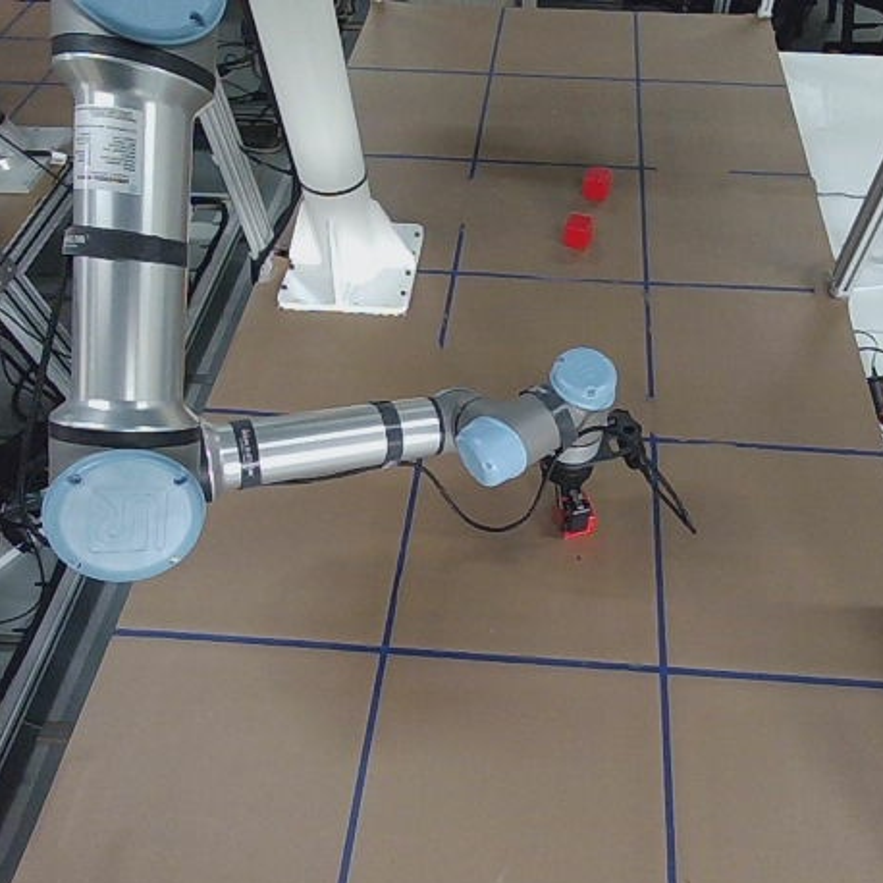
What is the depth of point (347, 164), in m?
1.242
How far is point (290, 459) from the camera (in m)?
0.786
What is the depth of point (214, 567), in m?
1.099
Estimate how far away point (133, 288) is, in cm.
56.7
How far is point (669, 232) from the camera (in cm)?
156.0
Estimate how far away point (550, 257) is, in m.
1.510
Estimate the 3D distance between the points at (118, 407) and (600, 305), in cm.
101.2
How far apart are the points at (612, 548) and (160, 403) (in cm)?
71.5
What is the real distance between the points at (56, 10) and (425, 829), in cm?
90.6
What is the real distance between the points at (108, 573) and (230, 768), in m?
0.474
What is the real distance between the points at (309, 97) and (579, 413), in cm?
72.7
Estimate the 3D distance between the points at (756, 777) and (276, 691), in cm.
65.6
